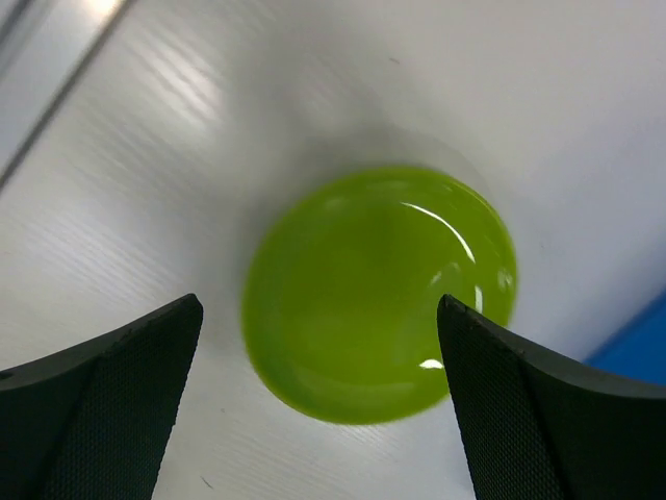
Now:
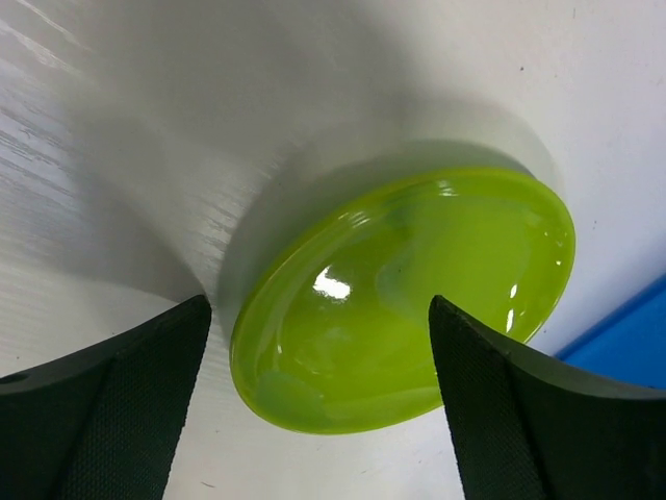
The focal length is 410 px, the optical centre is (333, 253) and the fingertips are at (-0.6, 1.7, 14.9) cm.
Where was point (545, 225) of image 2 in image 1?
[487, 232]
